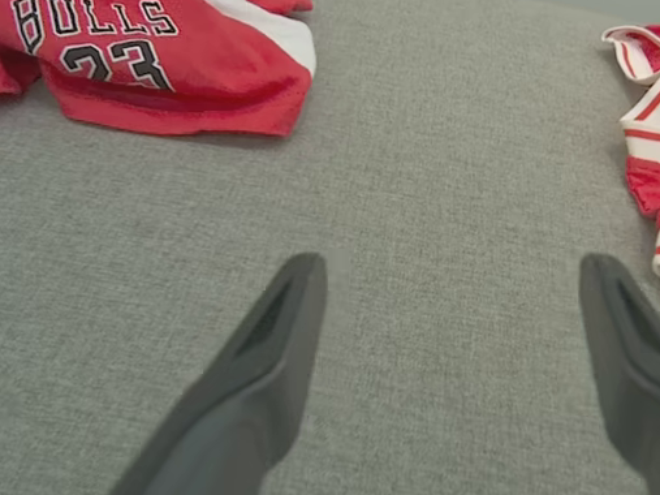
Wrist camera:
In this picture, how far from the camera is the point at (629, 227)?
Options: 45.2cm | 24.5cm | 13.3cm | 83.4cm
24.5cm
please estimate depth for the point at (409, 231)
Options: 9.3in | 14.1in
9.3in
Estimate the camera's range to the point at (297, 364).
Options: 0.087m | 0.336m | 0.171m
0.087m
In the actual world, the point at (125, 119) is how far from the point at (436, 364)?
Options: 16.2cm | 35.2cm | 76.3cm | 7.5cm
16.2cm
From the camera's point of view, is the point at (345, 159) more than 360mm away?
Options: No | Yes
No
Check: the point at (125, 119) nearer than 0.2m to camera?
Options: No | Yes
No
